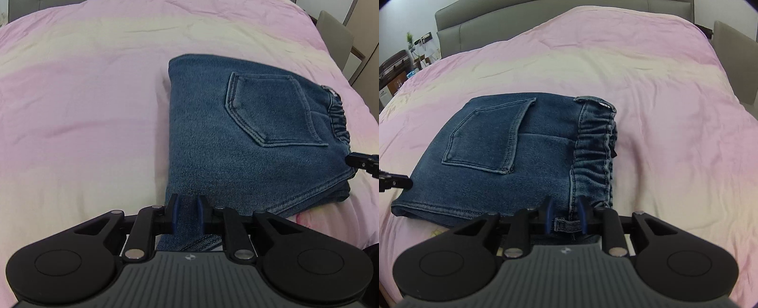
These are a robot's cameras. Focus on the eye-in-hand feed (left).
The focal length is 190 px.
[request] Answer this for the image: the pink bedspread seen at (77, 113) closer to the camera than the surface at (264, 5)? Return a boolean.
[reply] True
[request] What distance is the surface at (123, 75) from the camera at, in m? Just the number.
[reply] 0.299
[request] How far would I have to move to get from the surface at (264, 5) to the pink bedspread seen at (77, 113) in a straight line, in m? Just the number.
[reply] 0.891
[request] Find the distance between the surface at (125, 196) and the camera. I need it in m. Just the number.
[reply] 0.199
[request] Is the surface at (269, 229) less than 0.06 m out from the lens? Return a boolean.
[reply] False
[request] At what distance from the camera does the surface at (62, 211) appear, in m? Just the number.
[reply] 0.174
[request] Find the distance between the surface at (94, 214) and the camera. I need it in m. Just the number.
[reply] 0.182
